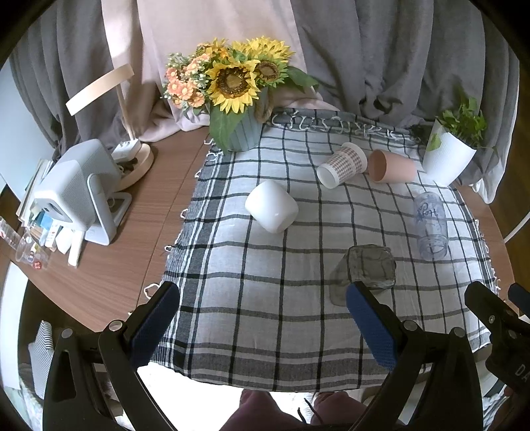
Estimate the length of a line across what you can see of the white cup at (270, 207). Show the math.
Real span ≈ 6.4 cm
Endpoints: (257, 221), (286, 192)
Apparent span = √((286 − 257)² + (221 − 192)²) = 41 px
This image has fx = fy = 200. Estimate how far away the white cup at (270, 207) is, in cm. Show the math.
Distance from the camera = focal length × real span / apparent span = 200 × 6.4 / 41 = 31.2 cm
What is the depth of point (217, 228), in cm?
34.7
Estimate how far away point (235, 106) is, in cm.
29.5
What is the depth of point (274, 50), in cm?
29.7
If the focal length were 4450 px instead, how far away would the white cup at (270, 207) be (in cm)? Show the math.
Distance from the camera = focal length × real span / apparent span = 4450 × 6.4 / 41 = 694.6 cm
